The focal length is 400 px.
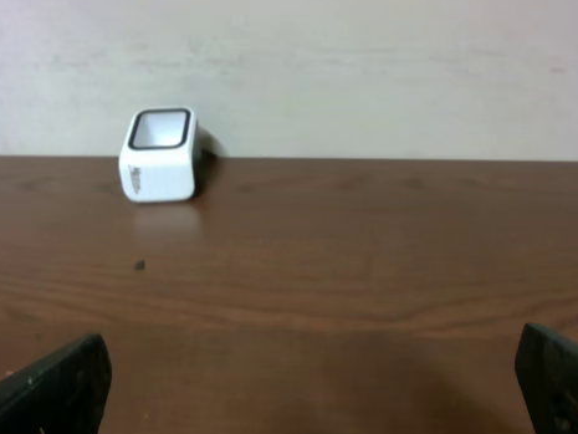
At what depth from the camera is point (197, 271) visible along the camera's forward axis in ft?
1.274

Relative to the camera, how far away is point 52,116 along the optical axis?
624 mm

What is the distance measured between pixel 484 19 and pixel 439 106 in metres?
0.116

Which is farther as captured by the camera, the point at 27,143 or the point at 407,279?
the point at 27,143

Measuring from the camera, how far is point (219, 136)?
2.002 ft

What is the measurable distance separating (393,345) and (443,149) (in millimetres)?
374

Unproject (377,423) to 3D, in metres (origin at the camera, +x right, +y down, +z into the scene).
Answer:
(0.055, 0.129, 0.249)

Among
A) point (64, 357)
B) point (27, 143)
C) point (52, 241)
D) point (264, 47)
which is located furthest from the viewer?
point (27, 143)

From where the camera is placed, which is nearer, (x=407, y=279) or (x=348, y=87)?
(x=407, y=279)

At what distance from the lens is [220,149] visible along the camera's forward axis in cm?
62.3

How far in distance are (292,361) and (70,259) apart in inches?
10.21

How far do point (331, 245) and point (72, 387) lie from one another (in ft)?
1.138

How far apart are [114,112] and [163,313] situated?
1.280 feet

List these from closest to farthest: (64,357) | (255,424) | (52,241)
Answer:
(64,357)
(255,424)
(52,241)

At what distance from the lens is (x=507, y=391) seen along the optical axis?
262 millimetres

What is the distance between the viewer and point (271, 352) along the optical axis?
301mm

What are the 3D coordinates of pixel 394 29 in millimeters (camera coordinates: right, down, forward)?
(135, -239, 507)

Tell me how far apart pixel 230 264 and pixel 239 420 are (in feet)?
0.542

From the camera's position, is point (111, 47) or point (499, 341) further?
point (111, 47)

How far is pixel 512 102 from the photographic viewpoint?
0.537 m

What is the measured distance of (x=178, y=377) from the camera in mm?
285

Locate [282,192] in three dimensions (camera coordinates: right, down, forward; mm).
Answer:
(-7, -32, 523)

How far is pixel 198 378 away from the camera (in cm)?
28.4
